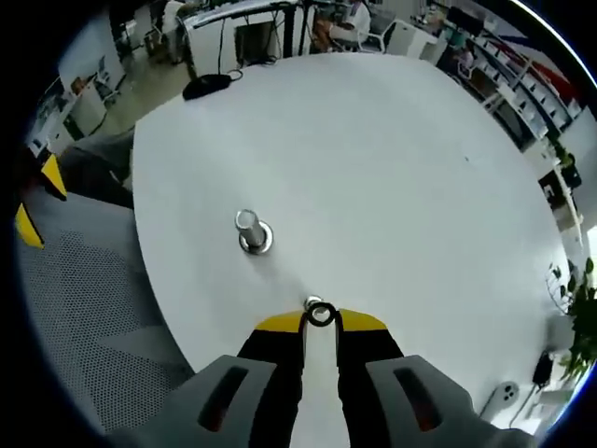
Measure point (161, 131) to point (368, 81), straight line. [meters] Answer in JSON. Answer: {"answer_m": 0.473}
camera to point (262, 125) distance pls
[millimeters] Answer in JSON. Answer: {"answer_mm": 278}
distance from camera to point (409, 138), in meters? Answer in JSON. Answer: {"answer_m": 0.309}
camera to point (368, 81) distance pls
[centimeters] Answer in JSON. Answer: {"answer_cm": 37.8}
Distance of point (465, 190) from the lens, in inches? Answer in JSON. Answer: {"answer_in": 11.3}
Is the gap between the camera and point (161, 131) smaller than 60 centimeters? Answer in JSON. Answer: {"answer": true}
